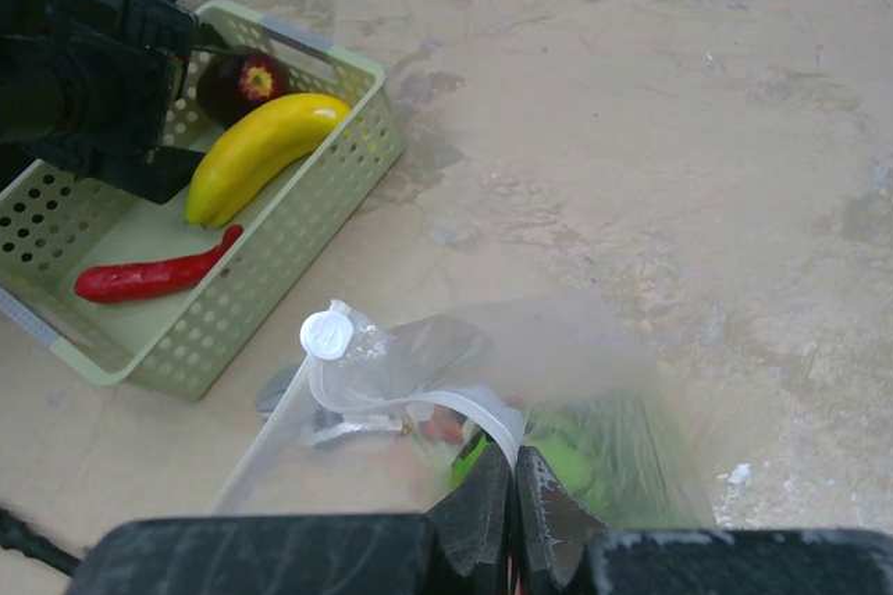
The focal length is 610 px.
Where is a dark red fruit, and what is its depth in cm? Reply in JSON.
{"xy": [244, 78], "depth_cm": 48.7}
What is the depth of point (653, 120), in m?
0.502
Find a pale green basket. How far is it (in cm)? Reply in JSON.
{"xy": [63, 224], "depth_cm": 50.1}
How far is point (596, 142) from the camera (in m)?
0.502
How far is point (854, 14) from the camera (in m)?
0.519
